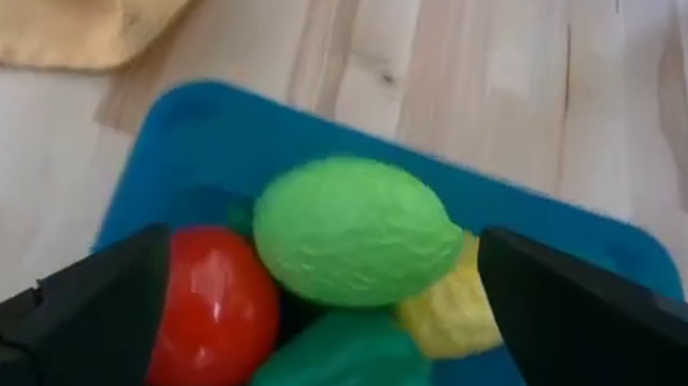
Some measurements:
How far to the side of the end effector does the green toy pepper at (344, 382) lie? [mm] Reply in plain English. The TCP must translate sideways to align with the green toy pepper at (344, 382), by 8 mm right.
displacement to the yellow toy fruit at (444, 316), fingertip origin, gripper axes
[mm] Reply in plain English. Along the gripper's own axes, the yellow toy fruit at (444, 316) is offset from the fingertips by 43 mm right, 49 mm down and 41 mm forward.
With a tolerance of 9 mm, is the gripper pointed at the green bumpy toy fruit at (358, 236)? Write 1 for yes and 0 for no. 0
How far must you still advance to be level with the green toy pepper at (344, 382)? [mm] Reply in plain English. Moving straight along its axis, the tool tip reaches the level of the green toy pepper at (344, 382) after 20 mm.
